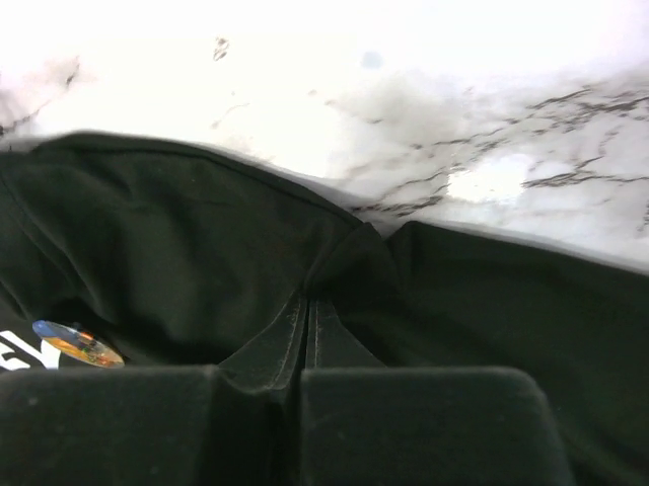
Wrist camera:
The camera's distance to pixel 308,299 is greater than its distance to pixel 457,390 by 3.9 in.
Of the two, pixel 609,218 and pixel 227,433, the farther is pixel 609,218.
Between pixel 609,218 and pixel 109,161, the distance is 6.7 in.
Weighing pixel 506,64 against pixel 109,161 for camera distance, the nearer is pixel 506,64.
